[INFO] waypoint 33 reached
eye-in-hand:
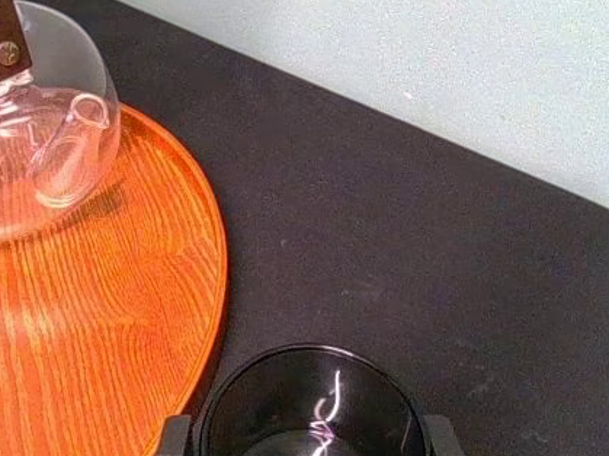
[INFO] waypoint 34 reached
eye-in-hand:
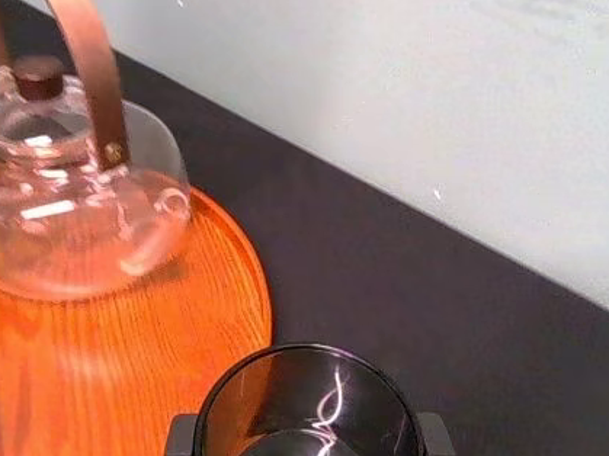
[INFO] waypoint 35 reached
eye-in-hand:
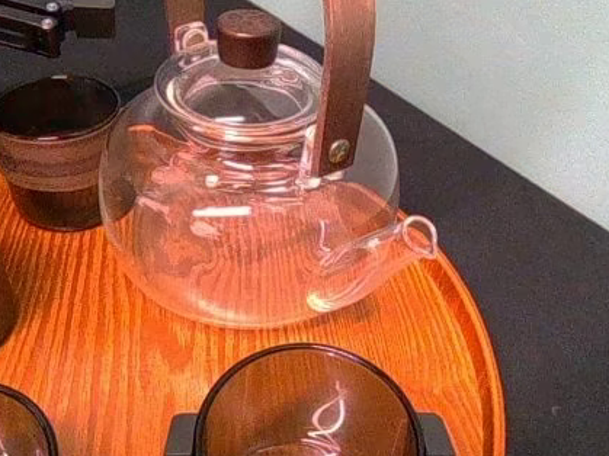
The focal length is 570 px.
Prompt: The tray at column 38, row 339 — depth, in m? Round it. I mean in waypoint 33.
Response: 0.24

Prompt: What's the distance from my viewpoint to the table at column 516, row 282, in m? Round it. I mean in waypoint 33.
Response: 0.28

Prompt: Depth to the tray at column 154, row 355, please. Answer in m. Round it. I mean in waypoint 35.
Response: 0.25

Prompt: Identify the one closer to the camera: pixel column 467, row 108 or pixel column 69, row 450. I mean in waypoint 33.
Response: pixel column 69, row 450

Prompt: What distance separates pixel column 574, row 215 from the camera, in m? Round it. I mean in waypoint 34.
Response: 0.35

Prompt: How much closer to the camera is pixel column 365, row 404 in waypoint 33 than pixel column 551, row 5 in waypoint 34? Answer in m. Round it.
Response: 0.12

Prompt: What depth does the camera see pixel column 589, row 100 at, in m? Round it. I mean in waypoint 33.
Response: 0.30

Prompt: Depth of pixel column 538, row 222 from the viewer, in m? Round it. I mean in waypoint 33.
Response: 0.31

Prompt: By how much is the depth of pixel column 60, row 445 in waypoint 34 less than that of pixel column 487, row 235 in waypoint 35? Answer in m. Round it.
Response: 0.07

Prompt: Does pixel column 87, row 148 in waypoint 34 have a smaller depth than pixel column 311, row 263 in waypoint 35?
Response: no

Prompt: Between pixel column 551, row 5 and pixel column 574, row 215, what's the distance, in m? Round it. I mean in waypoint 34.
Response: 0.12

